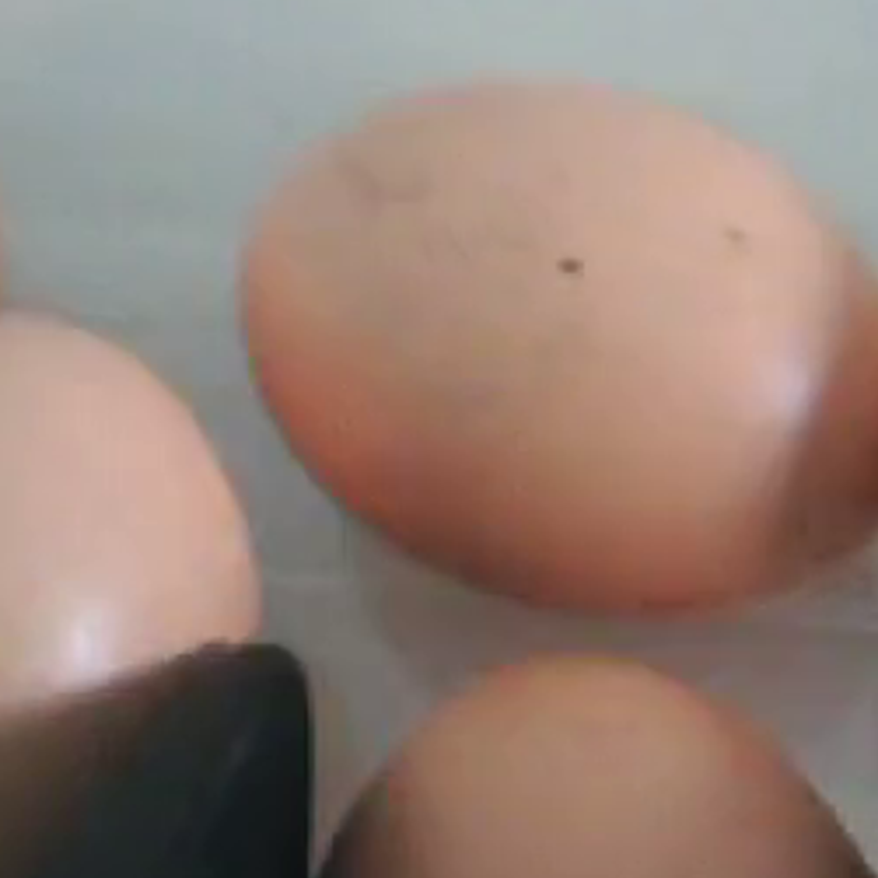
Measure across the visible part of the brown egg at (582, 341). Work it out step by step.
Real span ≈ 4.1 cm
Endpoints: (582, 85), (582, 606)
Span in pixels = 606 − 85 = 521 px
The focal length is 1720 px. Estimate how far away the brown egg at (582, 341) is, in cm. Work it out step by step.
Distance = focal length × real span ÷ span in pixels = 1720 × 4.1 ÷ 521 = 13.5 cm
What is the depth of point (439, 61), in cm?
19.1
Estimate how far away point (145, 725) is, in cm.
10.8
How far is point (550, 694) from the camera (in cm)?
11.1
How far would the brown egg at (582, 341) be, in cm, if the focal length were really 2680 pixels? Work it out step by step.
Distance = focal length × real span ÷ span in pixels = 2680 × 4.1 ÷ 521 = 21.1 cm
